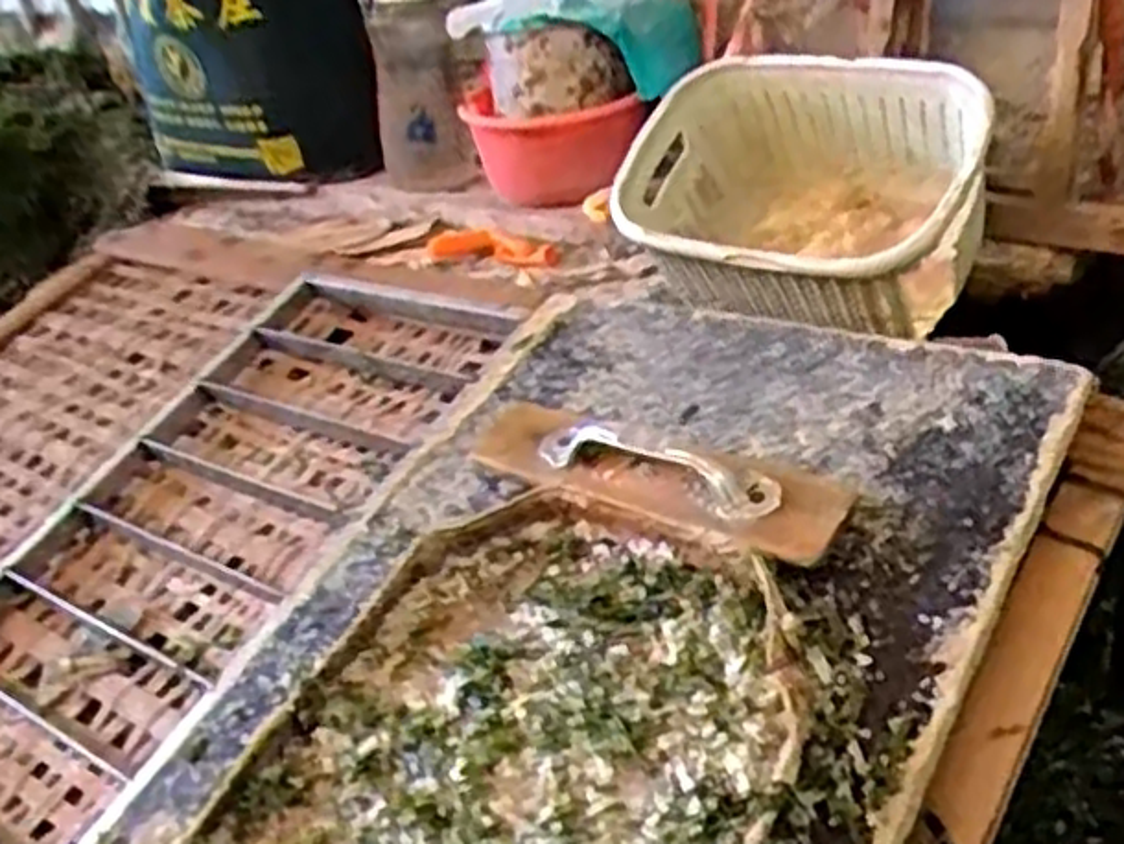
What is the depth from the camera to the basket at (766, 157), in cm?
78.8
